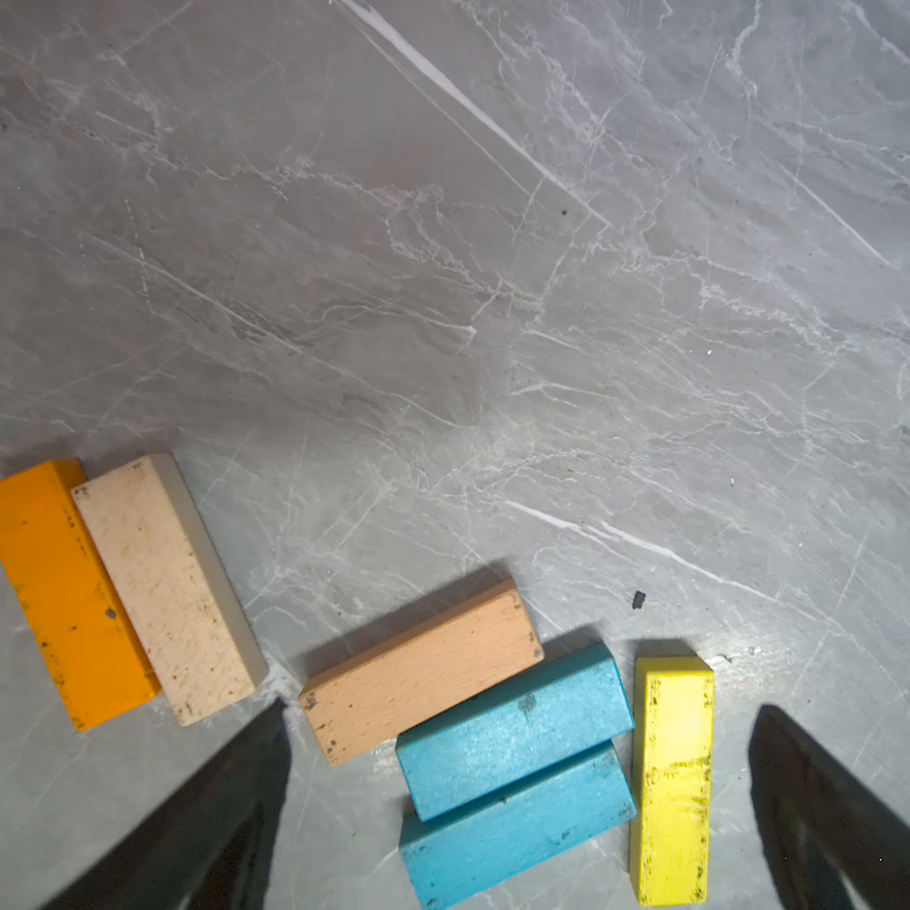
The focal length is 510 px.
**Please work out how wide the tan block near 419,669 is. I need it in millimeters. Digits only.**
32

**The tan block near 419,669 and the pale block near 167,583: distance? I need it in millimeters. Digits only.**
94

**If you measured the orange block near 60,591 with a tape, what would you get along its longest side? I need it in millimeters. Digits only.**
87

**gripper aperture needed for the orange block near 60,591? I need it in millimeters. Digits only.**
30

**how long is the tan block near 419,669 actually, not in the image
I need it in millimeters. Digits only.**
88

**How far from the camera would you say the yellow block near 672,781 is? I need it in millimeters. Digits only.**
204

